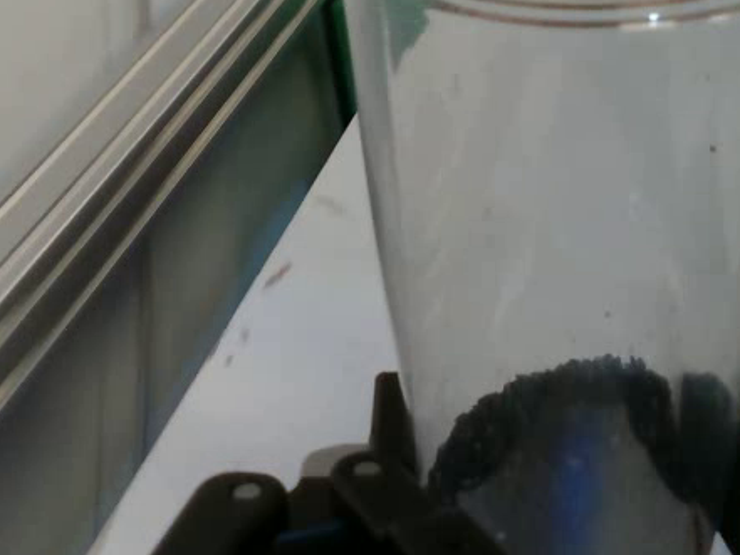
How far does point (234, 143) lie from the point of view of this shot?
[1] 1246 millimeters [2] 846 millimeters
[2] 846 millimeters
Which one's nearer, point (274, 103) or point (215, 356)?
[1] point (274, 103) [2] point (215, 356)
[2] point (215, 356)
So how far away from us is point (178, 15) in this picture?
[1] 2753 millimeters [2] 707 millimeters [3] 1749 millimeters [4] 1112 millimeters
[2] 707 millimeters
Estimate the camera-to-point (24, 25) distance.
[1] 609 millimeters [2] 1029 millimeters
[1] 609 millimeters
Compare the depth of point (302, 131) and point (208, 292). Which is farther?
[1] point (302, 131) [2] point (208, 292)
[1] point (302, 131)
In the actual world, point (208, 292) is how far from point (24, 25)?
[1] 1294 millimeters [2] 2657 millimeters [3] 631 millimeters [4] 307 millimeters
[4] 307 millimeters
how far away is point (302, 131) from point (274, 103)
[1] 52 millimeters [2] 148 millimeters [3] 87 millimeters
[3] 87 millimeters
